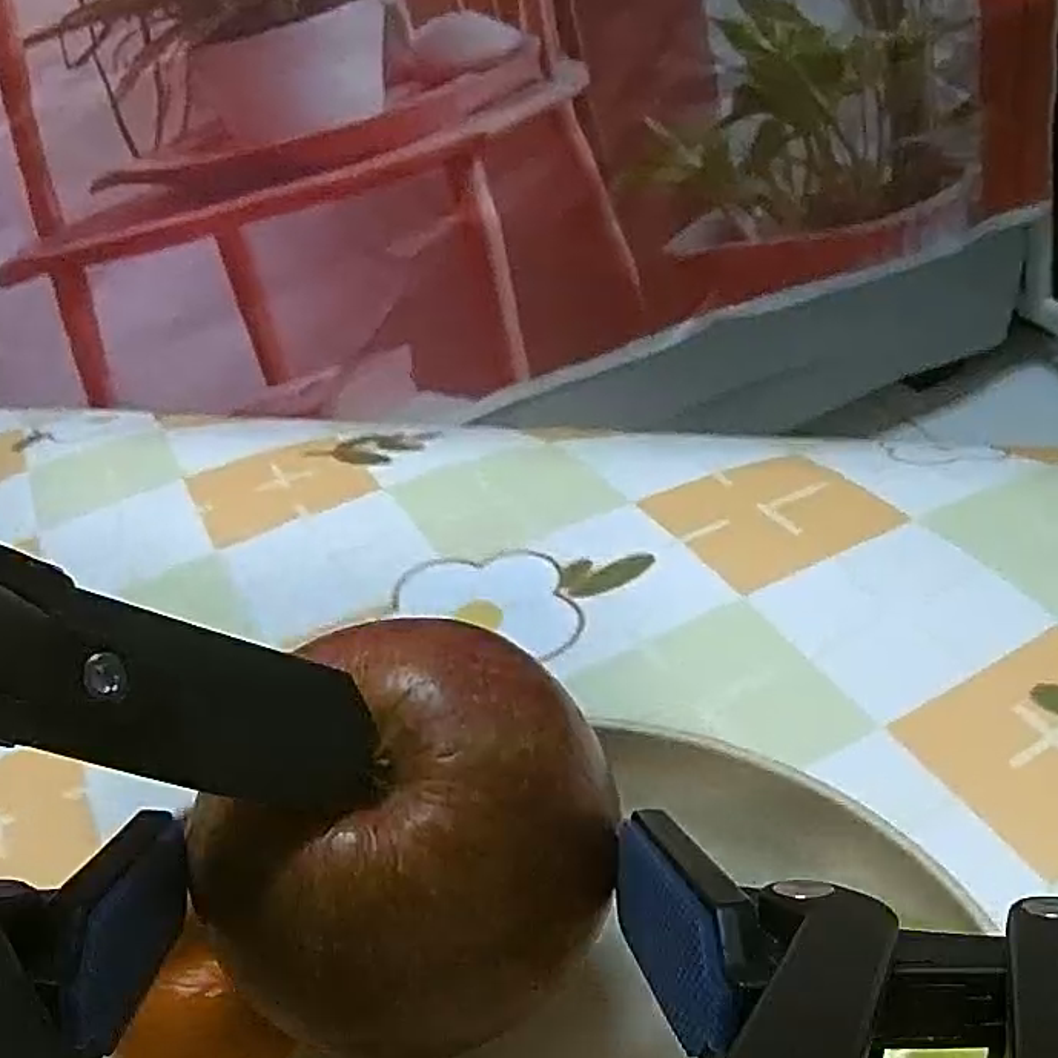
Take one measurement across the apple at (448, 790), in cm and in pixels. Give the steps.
Real size ≈ 5.9 cm
Endpoints: (284, 1029), (538, 662)
Size in the image = √((538 - 284)² + (1029 - 662)²) = 446 px
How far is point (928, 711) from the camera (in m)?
0.229
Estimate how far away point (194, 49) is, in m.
0.724
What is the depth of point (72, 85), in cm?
71.2
